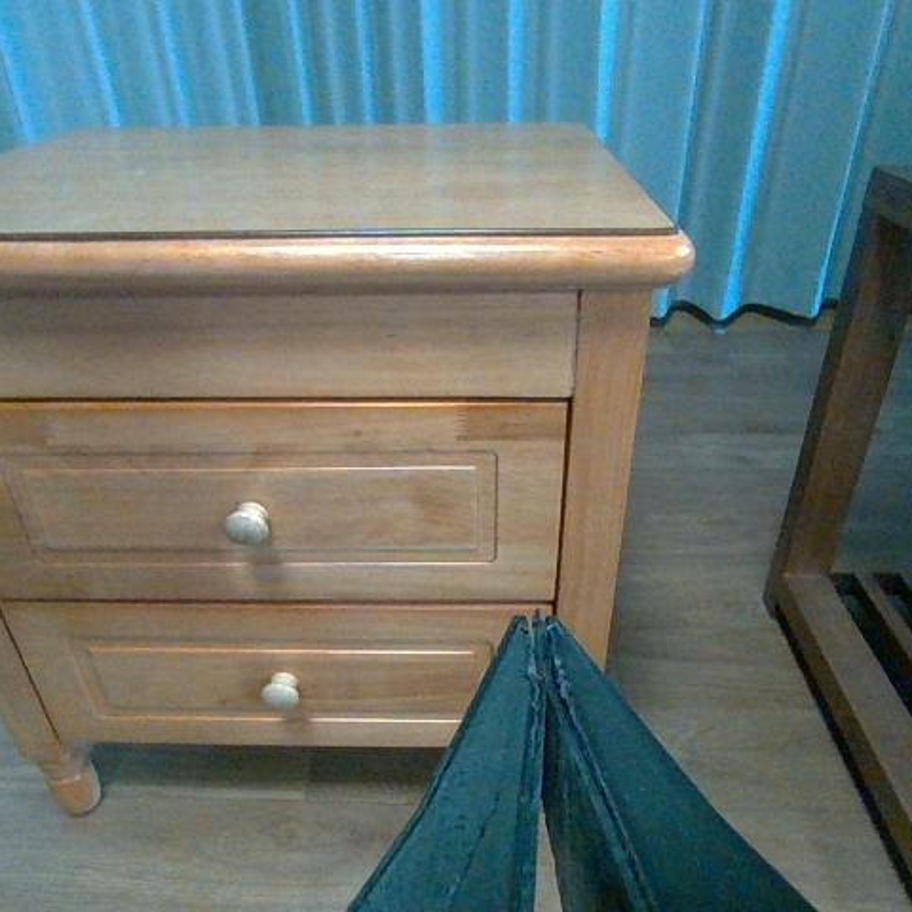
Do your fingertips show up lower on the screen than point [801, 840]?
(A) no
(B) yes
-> A
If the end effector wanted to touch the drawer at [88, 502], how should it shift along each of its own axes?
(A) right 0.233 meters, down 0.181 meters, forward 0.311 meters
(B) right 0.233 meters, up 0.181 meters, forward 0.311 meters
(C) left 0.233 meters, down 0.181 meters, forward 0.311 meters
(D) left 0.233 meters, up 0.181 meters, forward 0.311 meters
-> C
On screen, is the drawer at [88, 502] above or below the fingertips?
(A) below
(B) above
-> B
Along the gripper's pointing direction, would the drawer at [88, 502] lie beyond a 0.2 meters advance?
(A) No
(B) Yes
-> B
